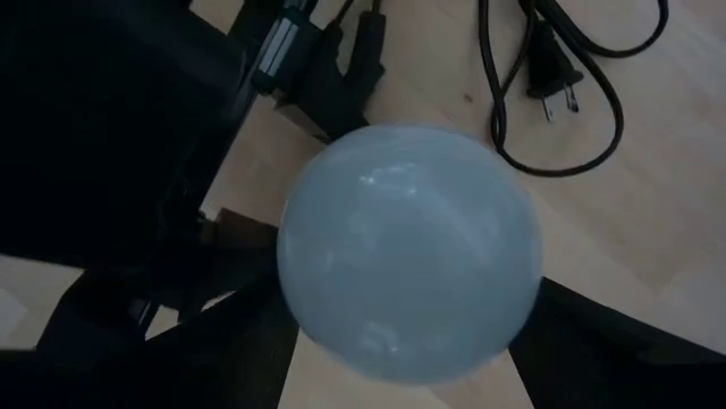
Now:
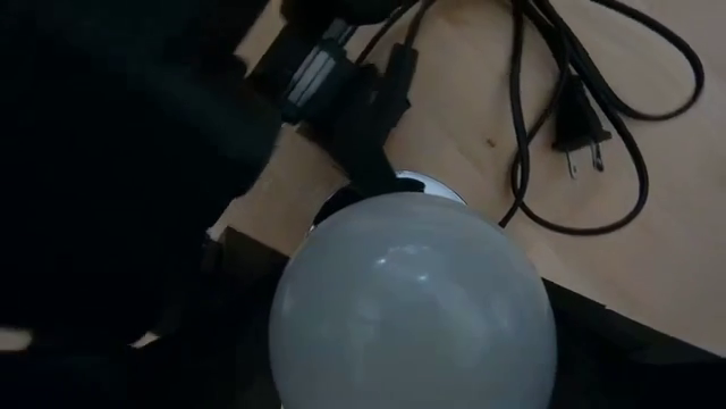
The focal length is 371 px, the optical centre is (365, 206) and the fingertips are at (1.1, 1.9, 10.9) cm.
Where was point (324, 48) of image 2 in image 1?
[286, 15]
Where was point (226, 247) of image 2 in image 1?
[222, 226]
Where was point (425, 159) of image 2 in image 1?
[406, 120]
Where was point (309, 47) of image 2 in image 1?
[271, 17]
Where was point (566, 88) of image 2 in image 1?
[535, 33]
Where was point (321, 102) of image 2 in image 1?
[291, 67]
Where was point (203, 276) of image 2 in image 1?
[199, 247]
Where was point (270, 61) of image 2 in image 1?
[236, 35]
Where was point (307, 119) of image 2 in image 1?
[282, 88]
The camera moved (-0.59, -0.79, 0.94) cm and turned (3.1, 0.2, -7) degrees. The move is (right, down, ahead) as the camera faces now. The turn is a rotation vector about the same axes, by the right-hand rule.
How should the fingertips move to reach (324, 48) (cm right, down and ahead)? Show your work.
Match in image 1: (286, 15)
Lens distortion: small, but the point shifts too little to triangulate reliably
Estimated depth ≈ 11.9 cm
Right of the camera = (x − centre x) × depth ÷ focal length = (324 − 365) × 11.9 ÷ 371 = -1.3 cm
Down from the camera = (y − centre y) × depth ÷ focal length = (48 − 206) × 11.9 ÷ 371 = -5.1 cm
From the fingertips = (right, down, depth) − fingertips = (-1.3, -5.1, 11.9) − (1.1, 1.9, 10.9) = (-2.4, -7.0, 1.0) cm
Between the fingers? no
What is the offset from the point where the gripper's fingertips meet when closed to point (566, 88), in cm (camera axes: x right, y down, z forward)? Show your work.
Match in image 1: (535, 33)
Lens distortion: small
Without the rotation = (535, 33) rotated by (-3.1, -0.2, 7) degrees = (548, 78)
Disparity in x = 548 − 566 = -18 px
Pixels from centre = 548 − 365 = 183 px
Depth = (focal length × move right − pixels from centre × move ahead) ÷ disparity = (371 × (-0.59) − 183 × 0.94) ÷ (-18) = (-218.89 − 172.02) ÷ (-18) = -390.91 ÷ (-18) = 21.7 cm
Right of the camera ≈ 11.9 cm
Down from the camera ≈ -7.0 cm
From the fingertips = (right, down, depth) − fingertips = (11.9, -7.0, 21.7) − (1.1, 1.9, 10.9) = (10.8, -8.9, 10.8) cm
Between the fingers? no
